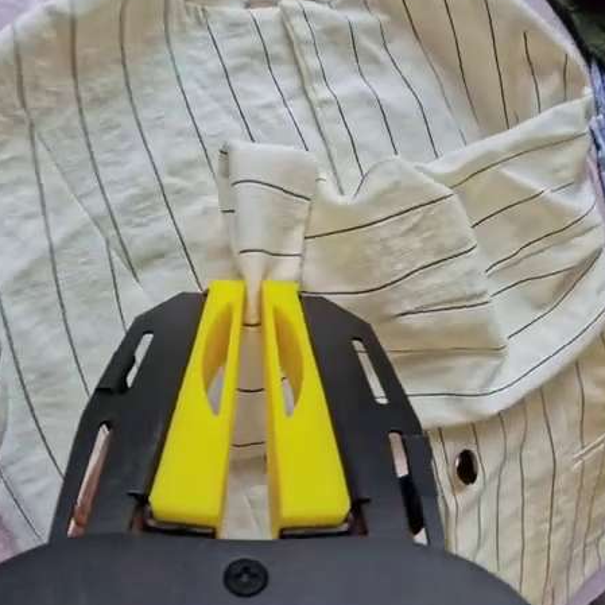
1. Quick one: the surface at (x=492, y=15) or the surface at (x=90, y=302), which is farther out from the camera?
The surface at (x=492, y=15)
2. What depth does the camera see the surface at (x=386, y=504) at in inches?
2.6 inches
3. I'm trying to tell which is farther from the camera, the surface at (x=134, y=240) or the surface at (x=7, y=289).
The surface at (x=134, y=240)
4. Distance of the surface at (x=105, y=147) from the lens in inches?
6.4 inches
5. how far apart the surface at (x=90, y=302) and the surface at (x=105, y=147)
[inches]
3.1 inches
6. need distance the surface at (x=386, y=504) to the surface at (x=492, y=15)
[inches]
11.1 inches
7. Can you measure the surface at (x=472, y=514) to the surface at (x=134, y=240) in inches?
11.1 inches
